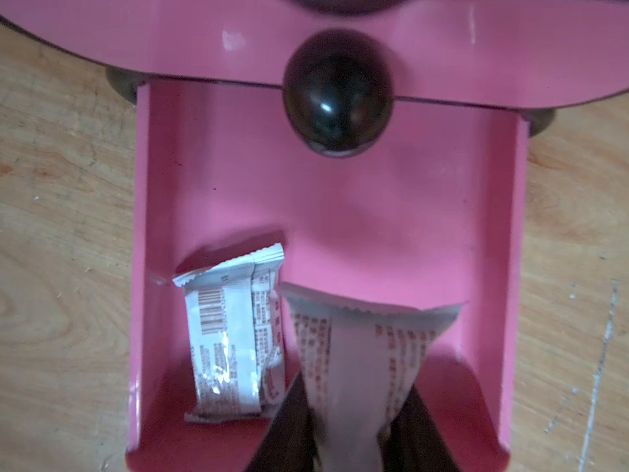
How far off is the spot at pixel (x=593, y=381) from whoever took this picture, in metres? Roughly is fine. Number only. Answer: 0.17
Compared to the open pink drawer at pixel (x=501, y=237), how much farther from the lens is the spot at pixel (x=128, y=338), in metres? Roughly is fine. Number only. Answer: 0.04
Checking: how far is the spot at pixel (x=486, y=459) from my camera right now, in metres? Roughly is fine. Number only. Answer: 0.14
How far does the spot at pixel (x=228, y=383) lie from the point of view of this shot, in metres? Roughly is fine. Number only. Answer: 0.16
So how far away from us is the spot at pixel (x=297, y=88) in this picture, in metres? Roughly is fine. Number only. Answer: 0.08
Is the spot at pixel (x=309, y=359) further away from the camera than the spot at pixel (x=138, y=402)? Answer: No
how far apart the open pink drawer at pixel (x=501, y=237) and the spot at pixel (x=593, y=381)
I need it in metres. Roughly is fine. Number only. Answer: 0.12
